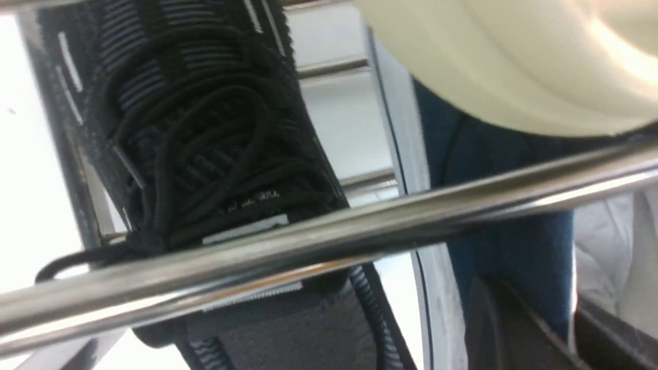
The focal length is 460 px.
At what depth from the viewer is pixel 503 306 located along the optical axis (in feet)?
0.321

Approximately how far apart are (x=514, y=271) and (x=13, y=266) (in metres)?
0.291

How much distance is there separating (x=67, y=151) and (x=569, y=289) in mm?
286

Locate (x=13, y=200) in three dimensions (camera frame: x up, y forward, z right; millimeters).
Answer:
(-6, 280, -191)

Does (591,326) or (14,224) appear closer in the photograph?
(591,326)

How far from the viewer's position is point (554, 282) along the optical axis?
0.320 feet

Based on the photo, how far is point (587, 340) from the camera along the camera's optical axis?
0.089m

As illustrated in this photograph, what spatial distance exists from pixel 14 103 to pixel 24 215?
68mm

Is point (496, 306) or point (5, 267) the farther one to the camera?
point (5, 267)

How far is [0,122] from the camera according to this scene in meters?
0.280

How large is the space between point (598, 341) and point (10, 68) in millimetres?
327

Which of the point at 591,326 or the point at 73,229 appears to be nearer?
the point at 591,326

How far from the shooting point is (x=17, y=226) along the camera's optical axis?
28.0cm

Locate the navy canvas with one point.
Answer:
(530, 257)

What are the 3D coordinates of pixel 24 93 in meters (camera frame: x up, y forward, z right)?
(0.059, 0.282, -0.185)

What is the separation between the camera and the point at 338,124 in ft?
1.051

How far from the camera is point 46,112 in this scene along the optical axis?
0.285 metres

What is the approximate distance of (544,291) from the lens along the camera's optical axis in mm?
103
